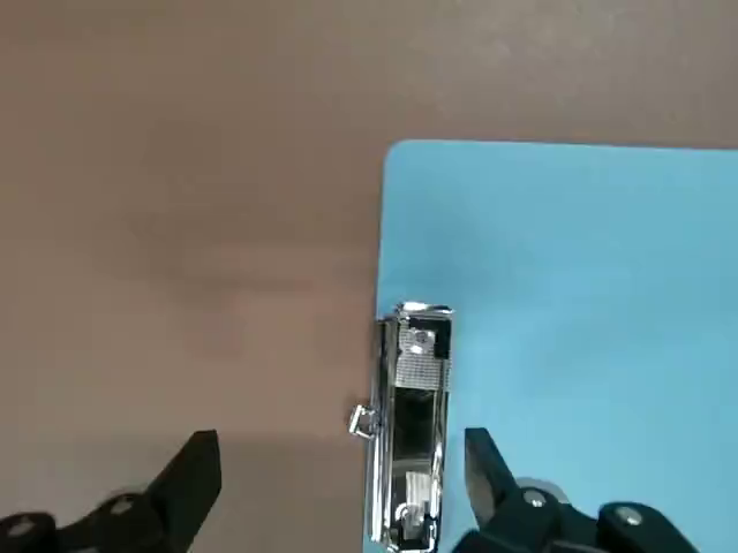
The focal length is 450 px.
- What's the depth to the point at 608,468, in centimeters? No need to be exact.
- 17cm, roughly.
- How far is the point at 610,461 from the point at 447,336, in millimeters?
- I get 81mm.
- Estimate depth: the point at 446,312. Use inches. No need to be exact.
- Close to 7in.
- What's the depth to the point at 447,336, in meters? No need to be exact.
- Looks like 0.16m.
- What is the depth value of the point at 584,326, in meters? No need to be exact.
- That's 0.17m.
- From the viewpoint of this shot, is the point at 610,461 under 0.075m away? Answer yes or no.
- no
